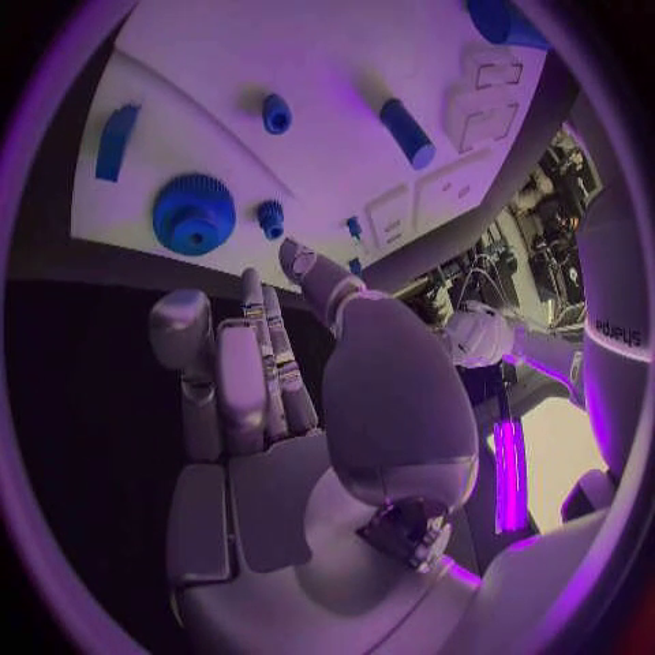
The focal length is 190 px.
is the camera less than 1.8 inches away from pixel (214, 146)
no

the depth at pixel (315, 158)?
I'd estimate 4.6 inches.

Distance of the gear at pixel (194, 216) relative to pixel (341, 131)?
Close to 4.2 inches.

